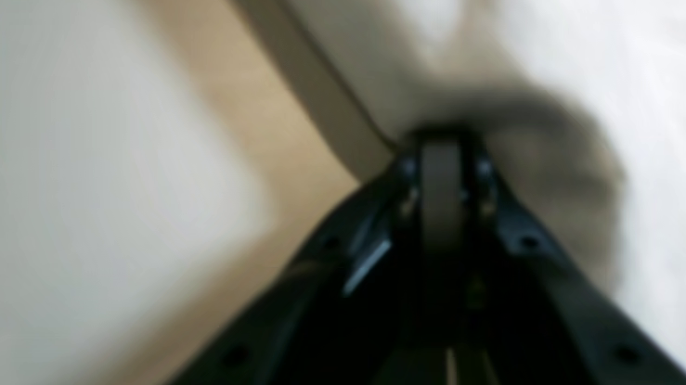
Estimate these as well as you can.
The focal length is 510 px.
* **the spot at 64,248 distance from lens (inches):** 4.1
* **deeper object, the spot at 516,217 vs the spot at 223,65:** spot at 223,65
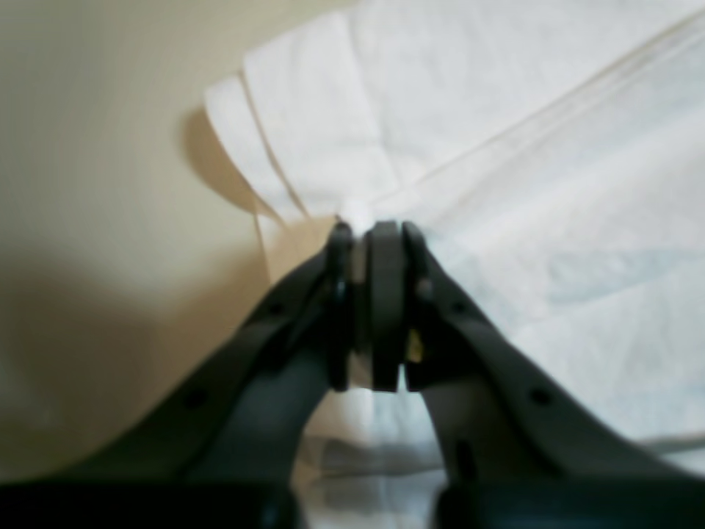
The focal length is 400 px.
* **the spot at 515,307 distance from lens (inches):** 5.0
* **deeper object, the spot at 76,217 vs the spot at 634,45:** spot at 76,217
